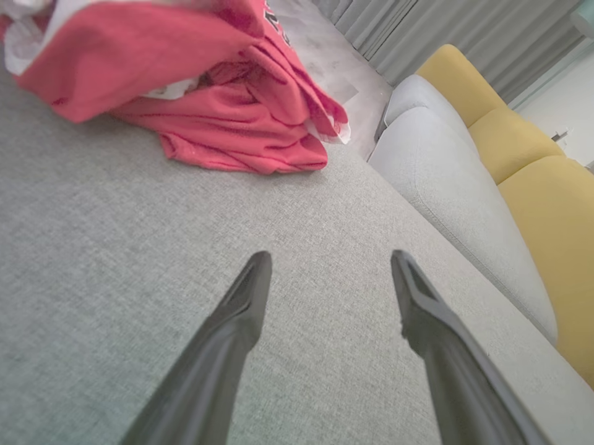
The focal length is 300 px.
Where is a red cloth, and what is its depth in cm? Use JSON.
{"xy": [130, 47], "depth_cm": 12.4}
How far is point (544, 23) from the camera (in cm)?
276.1
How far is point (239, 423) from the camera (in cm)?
12.4
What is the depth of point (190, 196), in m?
0.171
